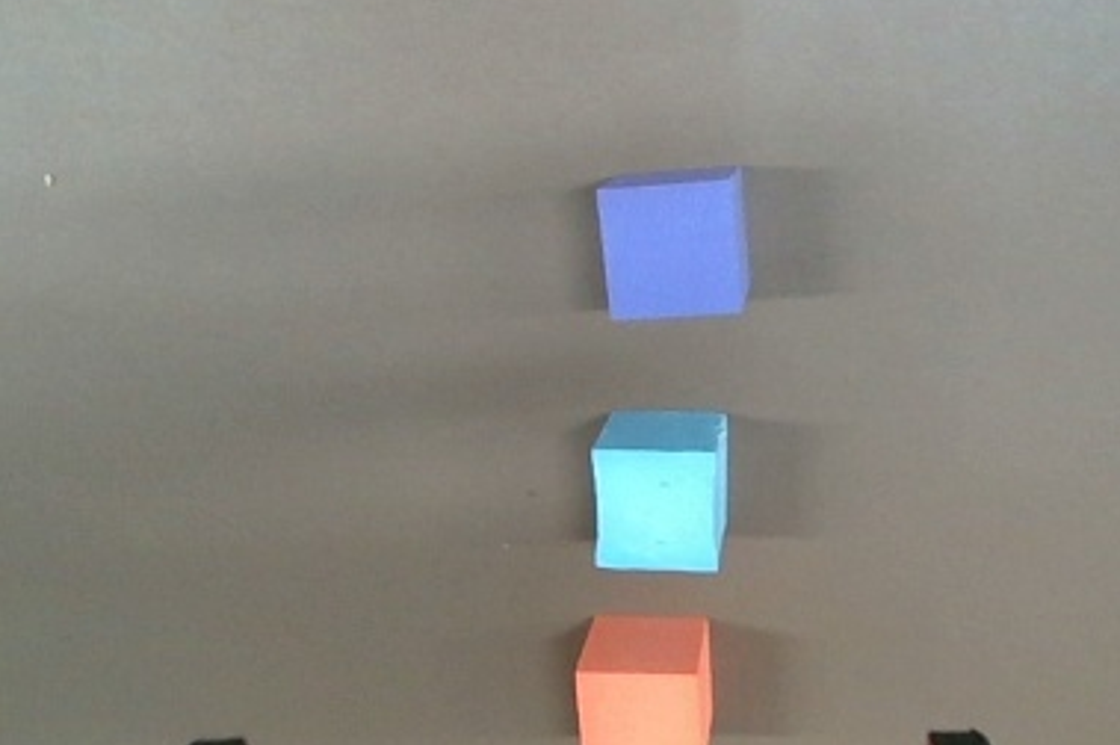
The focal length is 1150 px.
the blue block at <654, 456> width, estimated (m): 0.062
3D dist the orange block at <642, 678> to the blue block at <654, 456> (m): 0.118
the blue block at <654, 456> camera range (m): 0.540
